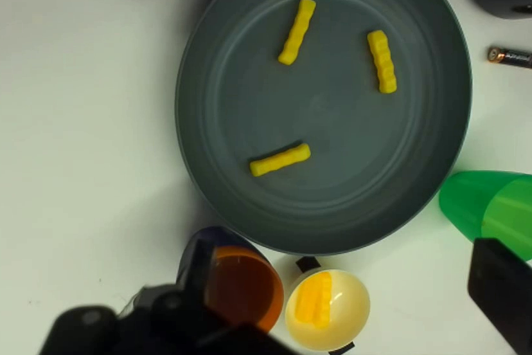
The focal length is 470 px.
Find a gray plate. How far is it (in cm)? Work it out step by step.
Pixel: (331, 109)
Opposite edges: (175, 108), (471, 108)
Apparent size = 471 - 175 = 296 px
Physical size: about 25.1 cm
Depth = focal length * physical size / apparent size = 470 * 25.1 / 296 = 39.9 cm
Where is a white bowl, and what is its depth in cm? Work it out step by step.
Pixel: (351, 305)
Opposite edges: (313, 350), (338, 270)
Apparent size = sqrt((338 - 313)^2 + (350 - 270)^2) = 84 px
Physical size: about 7.9 cm
Depth = focal length * physical size / apparent size = 470 * 7.9 / 84 = 44.2 cm
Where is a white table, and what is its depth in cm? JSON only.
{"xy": [49, 186], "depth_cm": 38.4}
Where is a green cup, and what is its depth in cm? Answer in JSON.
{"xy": [520, 215], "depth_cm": 42.9}
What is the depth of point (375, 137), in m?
0.428
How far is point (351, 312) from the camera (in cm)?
45.1
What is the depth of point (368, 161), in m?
0.432
